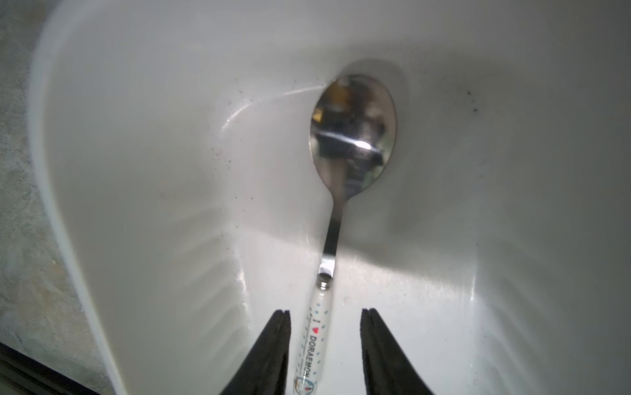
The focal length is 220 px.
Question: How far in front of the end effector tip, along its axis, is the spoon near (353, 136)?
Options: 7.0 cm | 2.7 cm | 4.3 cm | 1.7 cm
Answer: 2.7 cm

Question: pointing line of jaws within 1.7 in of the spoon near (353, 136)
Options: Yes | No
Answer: No

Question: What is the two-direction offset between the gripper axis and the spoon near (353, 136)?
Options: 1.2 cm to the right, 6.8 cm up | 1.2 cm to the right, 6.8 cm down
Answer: 1.2 cm to the right, 6.8 cm up

